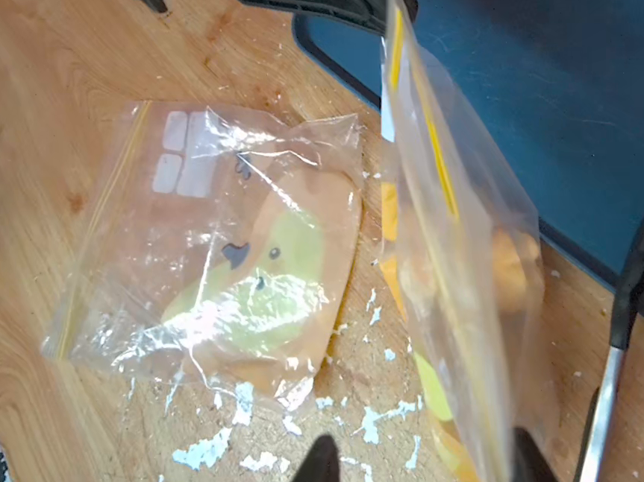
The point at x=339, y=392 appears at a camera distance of 29.5 centimetres.
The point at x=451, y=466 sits 24.5 centimetres from the camera.
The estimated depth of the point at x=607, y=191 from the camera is 24.5 centimetres.
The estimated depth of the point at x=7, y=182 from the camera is 47.1 centimetres.
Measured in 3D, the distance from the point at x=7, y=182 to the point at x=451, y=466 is 41.6 centimetres.
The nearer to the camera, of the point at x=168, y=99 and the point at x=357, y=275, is the point at x=357, y=275.
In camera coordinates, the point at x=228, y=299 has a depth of 34.2 centimetres.
